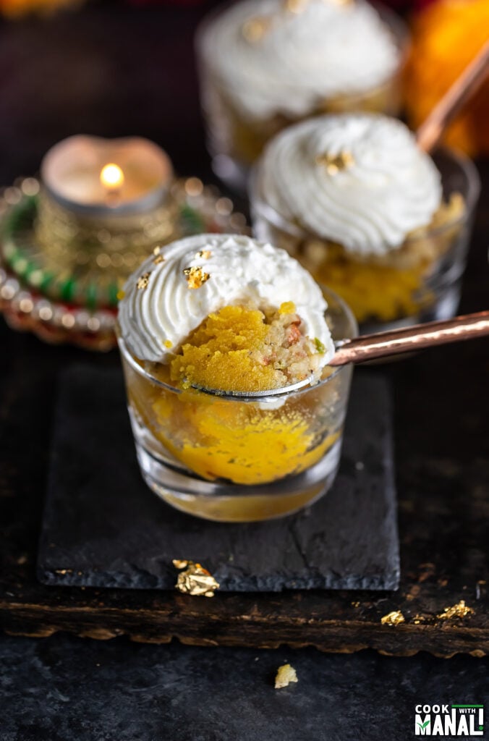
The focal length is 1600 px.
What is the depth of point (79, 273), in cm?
50.9
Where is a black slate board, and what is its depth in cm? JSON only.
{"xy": [236, 555], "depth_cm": 42.4}
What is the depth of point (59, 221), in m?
0.509
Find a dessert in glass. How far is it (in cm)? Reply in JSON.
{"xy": [234, 378], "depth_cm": 39.4}
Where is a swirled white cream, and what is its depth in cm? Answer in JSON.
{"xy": [225, 284], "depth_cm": 40.1}
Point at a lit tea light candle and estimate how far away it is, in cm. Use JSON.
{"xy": [105, 176], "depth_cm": 51.1}
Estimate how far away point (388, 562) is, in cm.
42.2
